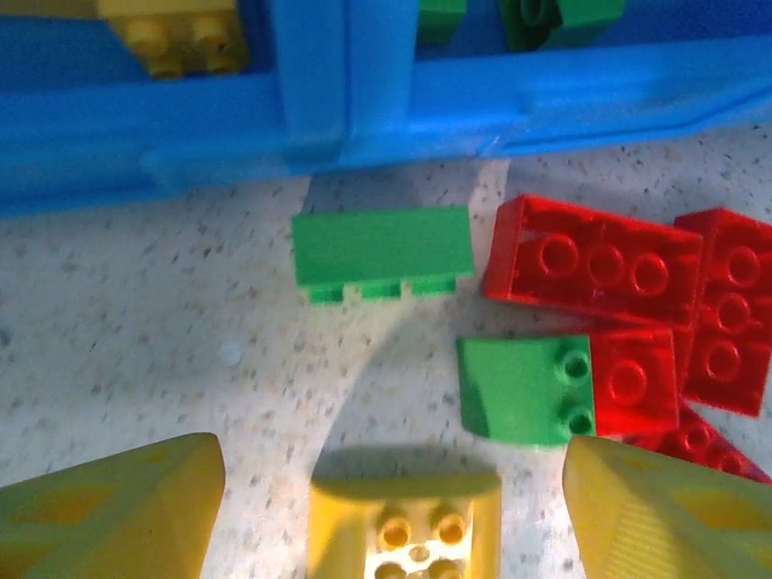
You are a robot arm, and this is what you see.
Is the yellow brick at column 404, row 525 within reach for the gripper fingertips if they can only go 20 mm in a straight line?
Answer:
No.
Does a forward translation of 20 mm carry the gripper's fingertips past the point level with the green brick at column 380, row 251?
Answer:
No.
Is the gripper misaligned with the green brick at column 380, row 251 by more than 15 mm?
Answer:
Yes.
